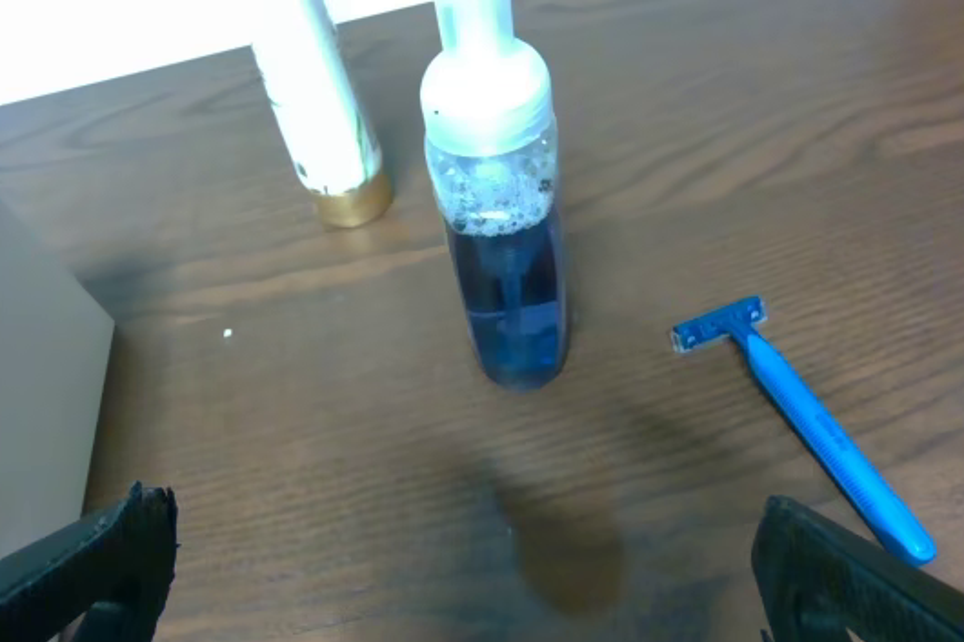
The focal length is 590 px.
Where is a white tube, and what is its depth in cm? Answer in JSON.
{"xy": [319, 110], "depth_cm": 29.6}
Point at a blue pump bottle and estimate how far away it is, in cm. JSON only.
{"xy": [504, 237], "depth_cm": 19.2}
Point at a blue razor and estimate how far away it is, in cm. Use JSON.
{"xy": [815, 426], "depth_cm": 21.2}
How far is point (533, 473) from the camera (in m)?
0.23
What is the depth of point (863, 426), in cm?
22.2
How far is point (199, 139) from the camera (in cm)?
44.4
